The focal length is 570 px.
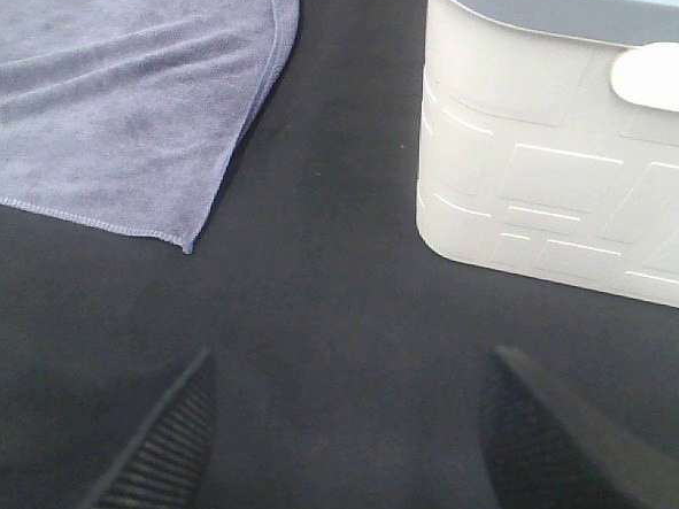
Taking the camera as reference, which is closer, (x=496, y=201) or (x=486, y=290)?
(x=496, y=201)

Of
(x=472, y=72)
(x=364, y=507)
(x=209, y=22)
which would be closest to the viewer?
(x=472, y=72)

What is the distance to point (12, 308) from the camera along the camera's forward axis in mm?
372

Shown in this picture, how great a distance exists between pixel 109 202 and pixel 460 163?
25.7 cm

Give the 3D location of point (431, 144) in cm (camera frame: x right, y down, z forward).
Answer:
(4.8, -5.8, 30.0)

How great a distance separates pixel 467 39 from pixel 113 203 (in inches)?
11.32

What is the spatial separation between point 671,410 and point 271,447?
9.00 inches

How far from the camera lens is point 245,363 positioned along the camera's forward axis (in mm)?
350

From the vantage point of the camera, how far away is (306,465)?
1.050 ft

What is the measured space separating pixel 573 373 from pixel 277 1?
0.403 meters

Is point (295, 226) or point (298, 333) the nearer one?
point (298, 333)

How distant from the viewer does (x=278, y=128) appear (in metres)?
0.450

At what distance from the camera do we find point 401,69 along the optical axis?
1.586ft

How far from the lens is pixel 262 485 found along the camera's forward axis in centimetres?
31.6

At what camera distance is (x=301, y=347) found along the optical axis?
35.6cm

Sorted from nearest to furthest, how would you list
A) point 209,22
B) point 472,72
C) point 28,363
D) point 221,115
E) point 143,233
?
point 472,72 < point 28,363 < point 143,233 < point 221,115 < point 209,22

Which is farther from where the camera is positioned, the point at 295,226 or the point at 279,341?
the point at 295,226

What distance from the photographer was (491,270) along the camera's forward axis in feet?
1.248

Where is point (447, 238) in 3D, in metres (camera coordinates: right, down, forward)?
(0.068, -0.010, 0.358)

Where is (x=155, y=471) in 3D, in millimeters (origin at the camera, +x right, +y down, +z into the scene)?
(-27, 32, 87)

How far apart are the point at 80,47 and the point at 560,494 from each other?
1.722ft

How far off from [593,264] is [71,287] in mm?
328

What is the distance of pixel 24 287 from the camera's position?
380mm
